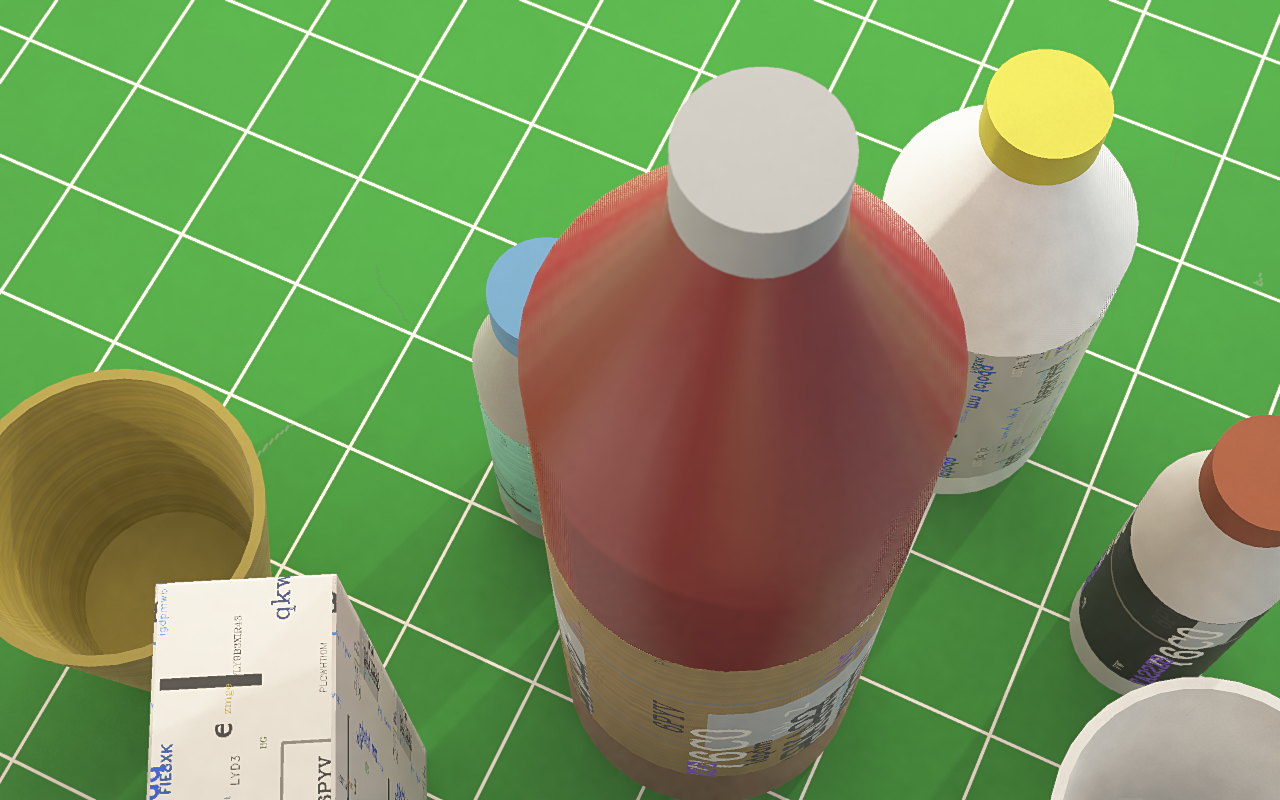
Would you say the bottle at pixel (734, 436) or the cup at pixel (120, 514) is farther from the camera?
cup

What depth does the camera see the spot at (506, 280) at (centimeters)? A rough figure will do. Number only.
49

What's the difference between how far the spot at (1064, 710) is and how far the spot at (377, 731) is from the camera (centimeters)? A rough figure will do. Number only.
11

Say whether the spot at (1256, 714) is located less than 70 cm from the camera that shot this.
Yes.

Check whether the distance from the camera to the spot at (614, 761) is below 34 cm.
No.

